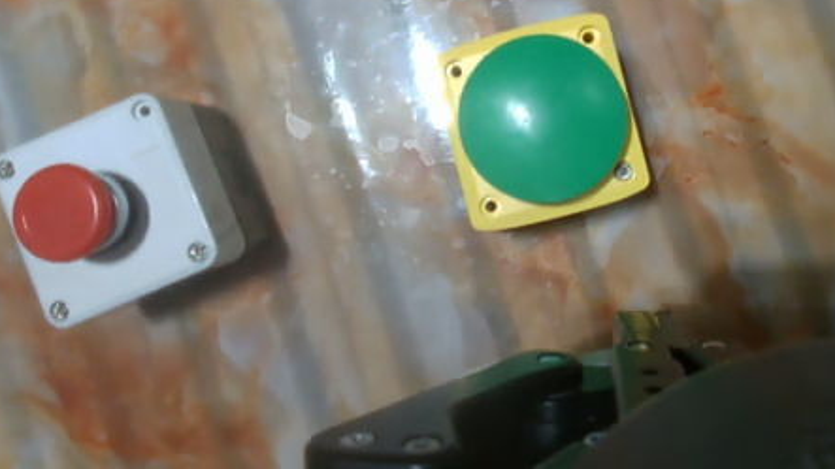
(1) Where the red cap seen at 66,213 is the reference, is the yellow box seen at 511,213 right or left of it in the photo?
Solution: Right.
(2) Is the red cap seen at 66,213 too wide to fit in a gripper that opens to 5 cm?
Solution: Nope.
